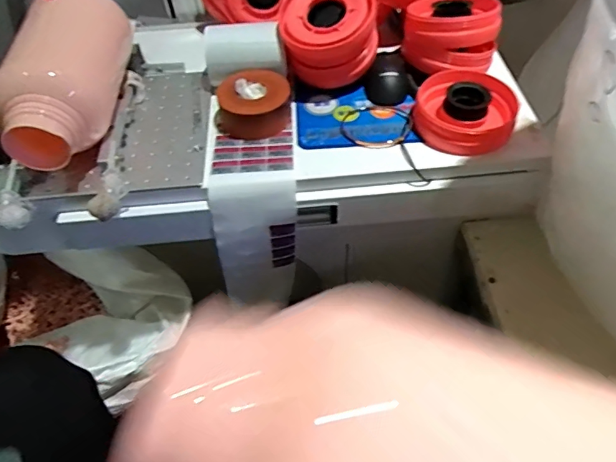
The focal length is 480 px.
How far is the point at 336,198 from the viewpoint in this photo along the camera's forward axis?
1.971ft

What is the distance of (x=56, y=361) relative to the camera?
1.987 ft

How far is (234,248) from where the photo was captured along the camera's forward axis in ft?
2.091

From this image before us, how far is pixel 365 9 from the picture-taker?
1.985ft

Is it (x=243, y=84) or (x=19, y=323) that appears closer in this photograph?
(x=243, y=84)

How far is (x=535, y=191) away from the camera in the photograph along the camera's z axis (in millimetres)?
627

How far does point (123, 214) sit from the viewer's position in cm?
59.1

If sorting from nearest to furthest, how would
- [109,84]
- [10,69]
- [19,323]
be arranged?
[10,69]
[109,84]
[19,323]

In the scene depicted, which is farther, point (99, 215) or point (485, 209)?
point (485, 209)

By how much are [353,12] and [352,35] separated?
2.9 centimetres

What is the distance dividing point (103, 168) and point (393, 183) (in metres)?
0.350

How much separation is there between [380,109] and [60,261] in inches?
27.56

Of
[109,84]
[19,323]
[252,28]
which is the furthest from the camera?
[19,323]

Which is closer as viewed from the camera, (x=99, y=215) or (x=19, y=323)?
(x=99, y=215)

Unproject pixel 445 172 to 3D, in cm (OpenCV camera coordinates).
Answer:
(17.2, -7.4, 60.1)

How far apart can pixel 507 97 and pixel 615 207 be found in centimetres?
23.0

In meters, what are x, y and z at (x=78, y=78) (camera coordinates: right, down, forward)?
(-0.261, -0.174, 0.546)

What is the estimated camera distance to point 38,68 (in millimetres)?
498

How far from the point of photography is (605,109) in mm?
391

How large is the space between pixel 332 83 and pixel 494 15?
0.760 ft

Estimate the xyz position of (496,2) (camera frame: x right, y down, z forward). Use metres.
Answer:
(0.252, -0.306, 0.635)

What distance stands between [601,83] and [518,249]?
0.302 m

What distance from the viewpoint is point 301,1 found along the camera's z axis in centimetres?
63.4
